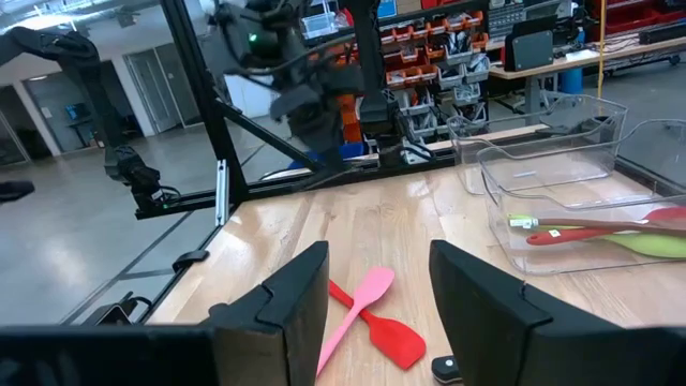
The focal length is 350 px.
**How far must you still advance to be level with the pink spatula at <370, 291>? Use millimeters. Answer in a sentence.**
Measured along the approach axis, the fingertips are short of the pink spatula at <370, 291> by 249 mm.

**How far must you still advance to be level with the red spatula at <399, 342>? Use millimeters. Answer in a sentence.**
Measured along the approach axis, the fingertips are short of the red spatula at <399, 342> by 175 mm.

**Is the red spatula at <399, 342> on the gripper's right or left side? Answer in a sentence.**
Compared with the jaws, the red spatula at <399, 342> is off to the right.

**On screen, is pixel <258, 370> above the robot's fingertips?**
No.

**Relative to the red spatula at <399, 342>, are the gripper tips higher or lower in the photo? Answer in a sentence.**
In the photo, the gripper tips appear higher than the red spatula at <399, 342>.

